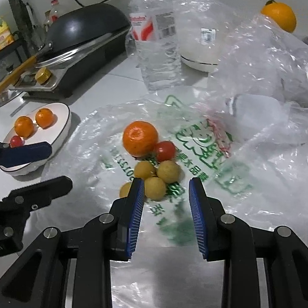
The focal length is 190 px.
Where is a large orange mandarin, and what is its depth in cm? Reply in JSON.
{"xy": [139, 138], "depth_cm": 22.1}
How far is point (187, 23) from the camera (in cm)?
33.5
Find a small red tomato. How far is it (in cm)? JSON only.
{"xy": [165, 151], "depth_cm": 21.8}
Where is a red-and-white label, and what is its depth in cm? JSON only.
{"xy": [142, 27], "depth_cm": 24.6}
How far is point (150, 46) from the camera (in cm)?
26.5
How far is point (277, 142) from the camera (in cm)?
18.2
